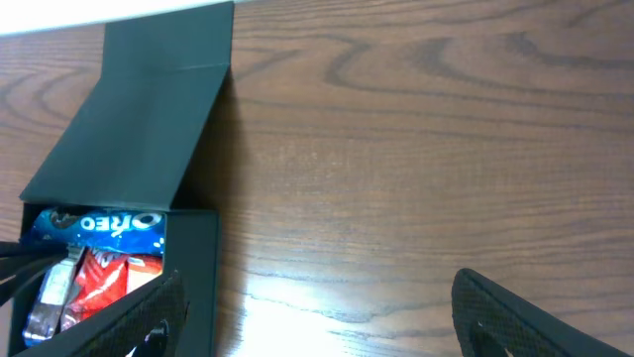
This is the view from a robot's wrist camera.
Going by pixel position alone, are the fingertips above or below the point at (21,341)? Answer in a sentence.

The fingertips appear above the point at (21,341) in the picture.

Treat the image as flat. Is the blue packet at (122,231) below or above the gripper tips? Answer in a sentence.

In the image, the blue packet at (122,231) is above the gripper tips.

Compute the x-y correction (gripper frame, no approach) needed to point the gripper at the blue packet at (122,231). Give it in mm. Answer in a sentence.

Shift 191 millimeters left and 109 millimeters down.

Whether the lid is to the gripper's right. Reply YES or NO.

NO

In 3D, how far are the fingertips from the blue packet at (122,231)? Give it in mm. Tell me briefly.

Around 292 millimeters to the blue packet at (122,231).

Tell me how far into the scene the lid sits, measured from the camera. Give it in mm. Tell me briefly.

About 332 millimeters.

